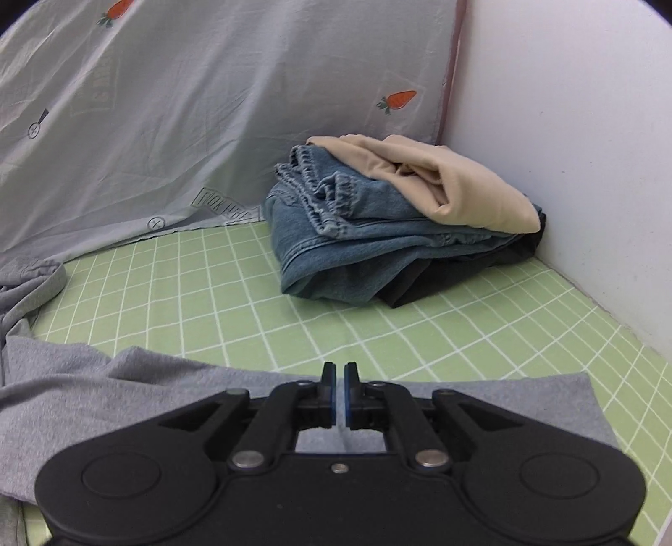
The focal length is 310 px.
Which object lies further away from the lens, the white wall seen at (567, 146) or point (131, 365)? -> the white wall seen at (567, 146)
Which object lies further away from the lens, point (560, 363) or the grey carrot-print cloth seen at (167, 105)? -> the grey carrot-print cloth seen at (167, 105)
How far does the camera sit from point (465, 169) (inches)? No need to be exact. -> 10 inches
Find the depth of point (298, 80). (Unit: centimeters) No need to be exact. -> 37 centimeters
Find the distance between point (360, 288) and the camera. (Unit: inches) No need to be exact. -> 12 inches
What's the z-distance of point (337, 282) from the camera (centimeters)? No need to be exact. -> 30 centimeters
